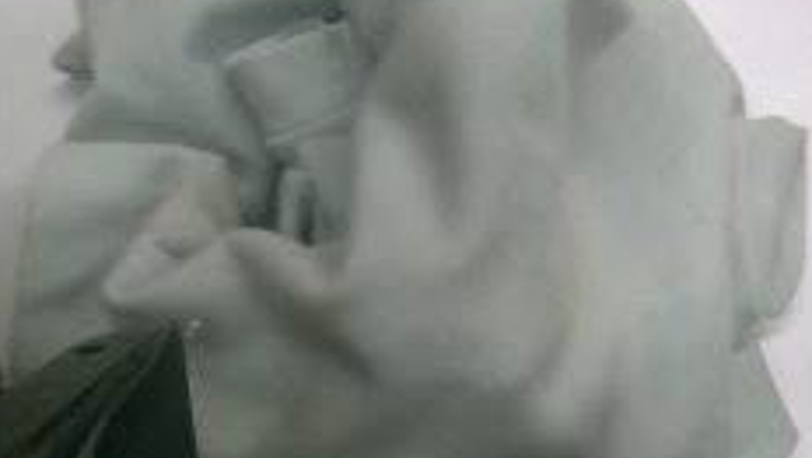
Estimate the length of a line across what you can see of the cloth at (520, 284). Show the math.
Actual span ≈ 20.2 cm
Edges: (19, 284), (796, 284)
Apparent span = 796 - 19 = 777 px
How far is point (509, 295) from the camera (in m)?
0.099
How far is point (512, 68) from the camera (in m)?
0.103
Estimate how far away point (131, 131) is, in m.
0.173
